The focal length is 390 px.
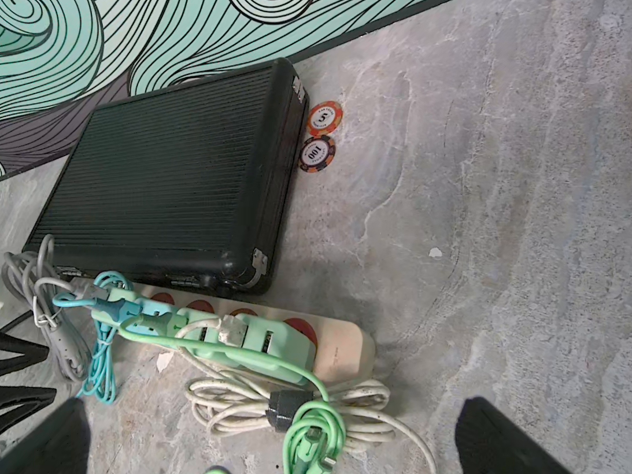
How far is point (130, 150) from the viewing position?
1.293ft

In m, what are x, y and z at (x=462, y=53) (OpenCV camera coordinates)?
(0.135, -0.162, 0.373)

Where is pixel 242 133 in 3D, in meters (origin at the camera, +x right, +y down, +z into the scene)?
(-0.066, -0.088, 0.338)

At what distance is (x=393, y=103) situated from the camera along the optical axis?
0.376 m

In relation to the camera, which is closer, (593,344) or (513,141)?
(593,344)

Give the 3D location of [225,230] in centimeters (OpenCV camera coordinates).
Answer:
(-7.2, -0.6, 30.0)

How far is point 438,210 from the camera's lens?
1.042ft

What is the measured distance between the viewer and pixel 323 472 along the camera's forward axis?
0.218 metres

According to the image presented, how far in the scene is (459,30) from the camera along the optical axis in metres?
0.385

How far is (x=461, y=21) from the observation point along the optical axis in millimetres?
389

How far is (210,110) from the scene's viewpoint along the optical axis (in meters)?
0.369

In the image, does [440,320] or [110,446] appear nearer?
[440,320]

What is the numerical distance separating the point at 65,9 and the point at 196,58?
166mm

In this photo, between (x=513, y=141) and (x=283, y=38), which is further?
(x=283, y=38)

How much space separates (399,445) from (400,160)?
20.3cm

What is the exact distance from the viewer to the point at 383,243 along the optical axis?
0.322 metres

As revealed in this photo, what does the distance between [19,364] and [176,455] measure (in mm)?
165

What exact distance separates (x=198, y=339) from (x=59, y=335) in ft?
0.561

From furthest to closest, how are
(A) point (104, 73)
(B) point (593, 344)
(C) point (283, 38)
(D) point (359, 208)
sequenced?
(A) point (104, 73), (C) point (283, 38), (D) point (359, 208), (B) point (593, 344)

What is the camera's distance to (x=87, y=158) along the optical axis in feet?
1.372

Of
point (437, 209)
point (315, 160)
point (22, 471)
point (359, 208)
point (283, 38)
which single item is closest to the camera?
point (22, 471)

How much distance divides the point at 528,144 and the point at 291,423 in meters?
0.254

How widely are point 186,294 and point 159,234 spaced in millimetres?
54
